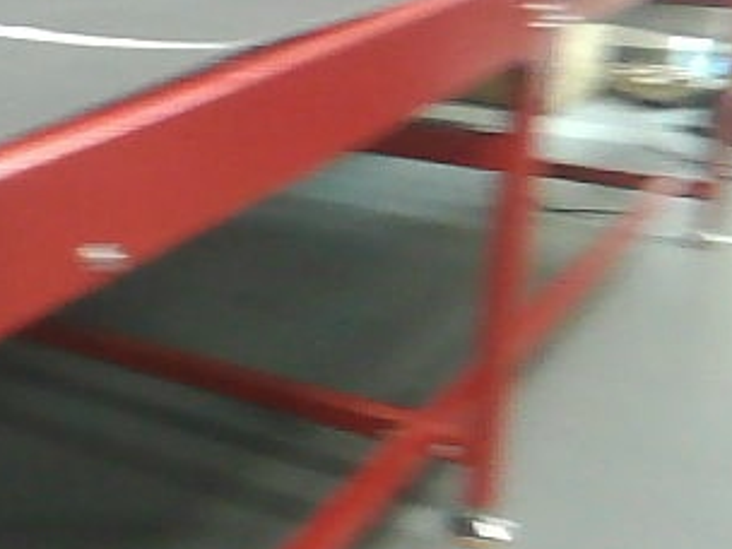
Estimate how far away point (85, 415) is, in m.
2.043
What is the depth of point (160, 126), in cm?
76.1
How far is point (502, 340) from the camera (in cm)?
151.9
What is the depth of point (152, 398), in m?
2.055
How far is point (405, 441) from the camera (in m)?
1.647
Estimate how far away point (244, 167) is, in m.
0.850
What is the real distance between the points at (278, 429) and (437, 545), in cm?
37.9
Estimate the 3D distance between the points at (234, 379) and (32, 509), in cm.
36.4
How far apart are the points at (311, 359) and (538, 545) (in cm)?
67.9
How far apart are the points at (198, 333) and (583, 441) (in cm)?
75.0
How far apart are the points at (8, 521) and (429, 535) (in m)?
0.611
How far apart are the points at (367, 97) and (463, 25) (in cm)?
20.1
